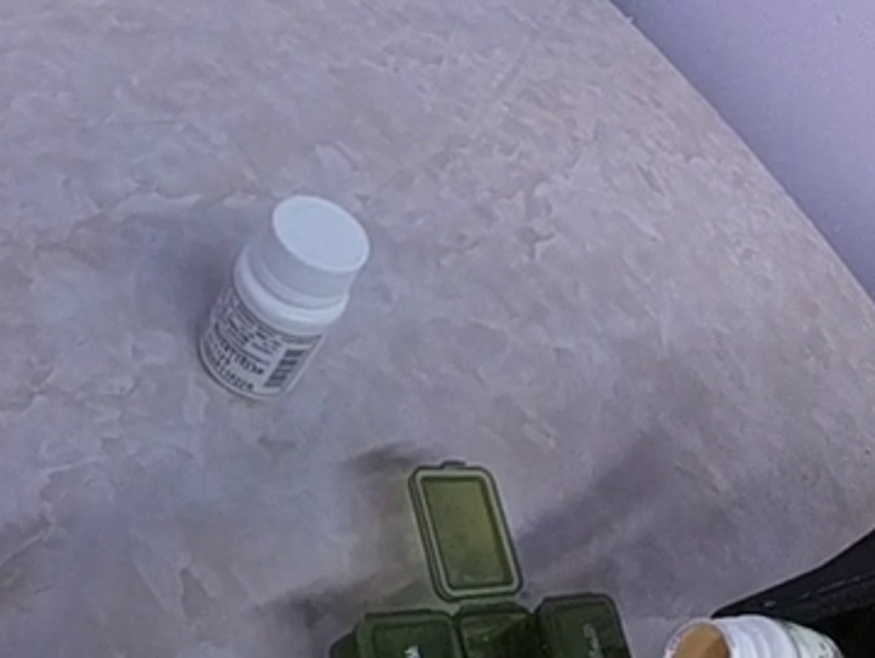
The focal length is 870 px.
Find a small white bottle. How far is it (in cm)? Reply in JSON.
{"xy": [287, 294], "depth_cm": 23.0}
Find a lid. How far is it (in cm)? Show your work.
Position in the image: (470, 554)
Edge pixels: (448, 464), (481, 597)
Size in the image = √((481 - 448)² + (597 - 464)²) = 137 px
True size ≈ 4.0 cm
Depth = focal length × true size / size in the image = 870 × 4.0 / 137 = 25.4 cm
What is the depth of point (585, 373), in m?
0.342
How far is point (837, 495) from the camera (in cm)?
37.9
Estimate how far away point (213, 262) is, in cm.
28.9
